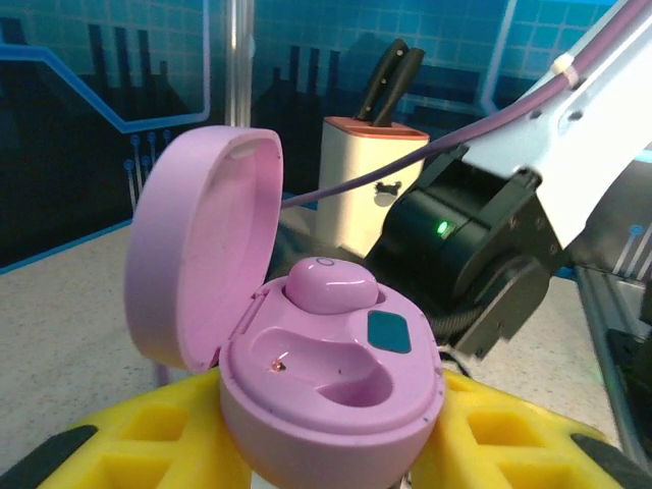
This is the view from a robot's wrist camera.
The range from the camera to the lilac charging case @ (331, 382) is 0.067 m.
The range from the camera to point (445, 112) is 0.709 m.
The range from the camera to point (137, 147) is 0.680 m.
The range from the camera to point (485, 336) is 0.177 m.
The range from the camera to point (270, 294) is 0.086 m.
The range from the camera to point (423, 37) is 0.681 m.
